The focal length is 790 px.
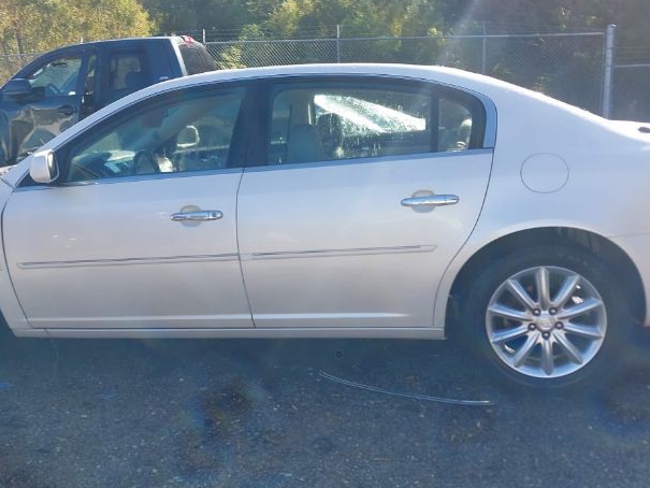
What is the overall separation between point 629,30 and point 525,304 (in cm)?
1756

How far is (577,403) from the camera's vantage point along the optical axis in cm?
396

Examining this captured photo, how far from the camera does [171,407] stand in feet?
13.1

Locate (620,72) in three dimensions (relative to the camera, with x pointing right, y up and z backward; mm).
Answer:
(6083, 3528, -16649)

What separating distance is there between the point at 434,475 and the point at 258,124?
1.97m

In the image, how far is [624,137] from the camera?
12.8 ft

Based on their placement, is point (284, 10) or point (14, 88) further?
point (284, 10)

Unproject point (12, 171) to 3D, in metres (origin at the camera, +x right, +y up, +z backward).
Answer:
(-1.75, 0.41, -4.39)

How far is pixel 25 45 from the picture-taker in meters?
21.0

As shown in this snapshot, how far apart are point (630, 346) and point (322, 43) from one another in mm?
11866

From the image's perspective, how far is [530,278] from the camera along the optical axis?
3922 mm

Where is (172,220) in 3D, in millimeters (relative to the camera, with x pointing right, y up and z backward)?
(-775, 117, -4010)

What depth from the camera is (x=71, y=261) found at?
4128 mm

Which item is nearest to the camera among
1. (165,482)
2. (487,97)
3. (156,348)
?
(165,482)

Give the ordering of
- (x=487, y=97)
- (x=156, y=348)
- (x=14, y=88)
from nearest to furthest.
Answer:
(x=487, y=97), (x=156, y=348), (x=14, y=88)

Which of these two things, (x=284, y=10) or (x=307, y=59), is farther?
(x=284, y=10)

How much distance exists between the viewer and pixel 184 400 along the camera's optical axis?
13.4 ft

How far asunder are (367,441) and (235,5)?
83.8 feet

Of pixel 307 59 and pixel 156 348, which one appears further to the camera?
pixel 307 59

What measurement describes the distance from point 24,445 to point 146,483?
73cm

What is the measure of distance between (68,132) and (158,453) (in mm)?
1828

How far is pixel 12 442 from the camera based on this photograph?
368 cm

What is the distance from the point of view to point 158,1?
33801 mm
